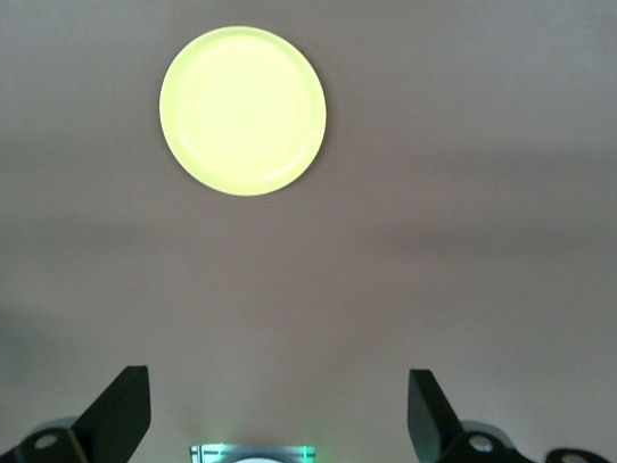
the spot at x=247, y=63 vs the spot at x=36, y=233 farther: the spot at x=36, y=233
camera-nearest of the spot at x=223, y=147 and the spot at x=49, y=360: the spot at x=223, y=147
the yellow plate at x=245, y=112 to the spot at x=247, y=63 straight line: 2.1 in
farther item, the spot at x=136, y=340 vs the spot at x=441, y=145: the spot at x=136, y=340
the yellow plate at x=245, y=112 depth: 19.7 in
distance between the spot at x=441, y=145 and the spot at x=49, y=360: 24.1 in
